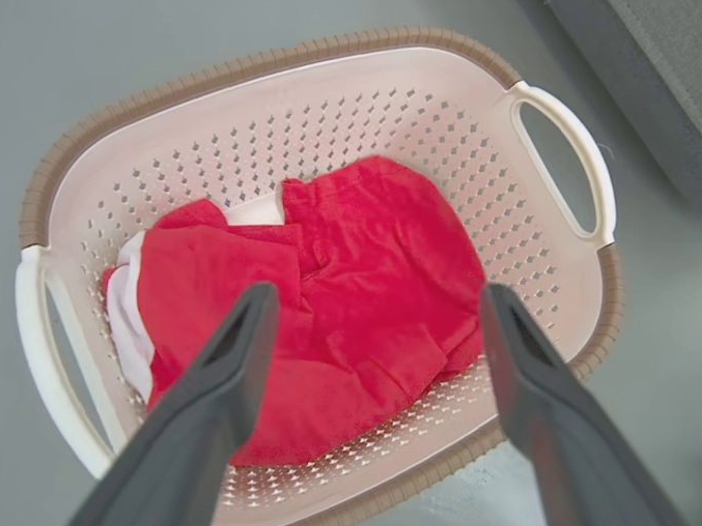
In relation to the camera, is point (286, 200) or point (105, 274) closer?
point (105, 274)

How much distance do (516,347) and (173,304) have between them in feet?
0.691

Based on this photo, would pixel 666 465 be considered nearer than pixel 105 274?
No

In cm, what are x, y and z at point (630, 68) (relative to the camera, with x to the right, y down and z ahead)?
(22.6, -15.7, 39.9)

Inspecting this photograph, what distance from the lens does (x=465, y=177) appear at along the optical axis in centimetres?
36.1

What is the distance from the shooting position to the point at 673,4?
33.9cm

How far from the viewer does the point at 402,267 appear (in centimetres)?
37.1

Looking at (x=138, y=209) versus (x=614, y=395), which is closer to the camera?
(x=138, y=209)

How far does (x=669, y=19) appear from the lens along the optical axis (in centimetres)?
34.6

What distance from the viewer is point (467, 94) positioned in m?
0.317

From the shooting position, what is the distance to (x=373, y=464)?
0.825ft

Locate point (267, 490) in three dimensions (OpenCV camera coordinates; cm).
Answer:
(-4.2, 11.5, 25.1)

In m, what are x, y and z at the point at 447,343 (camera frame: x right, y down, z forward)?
(0.063, 0.053, 0.328)

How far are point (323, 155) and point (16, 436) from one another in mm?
270

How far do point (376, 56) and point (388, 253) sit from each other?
0.460 feet

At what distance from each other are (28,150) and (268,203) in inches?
6.73

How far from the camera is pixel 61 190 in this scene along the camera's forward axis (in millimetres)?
222

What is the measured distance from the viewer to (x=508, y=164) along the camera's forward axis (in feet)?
1.050

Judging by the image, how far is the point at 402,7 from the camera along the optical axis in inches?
18.03

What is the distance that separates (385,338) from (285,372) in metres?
0.083

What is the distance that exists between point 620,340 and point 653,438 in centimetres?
8.2
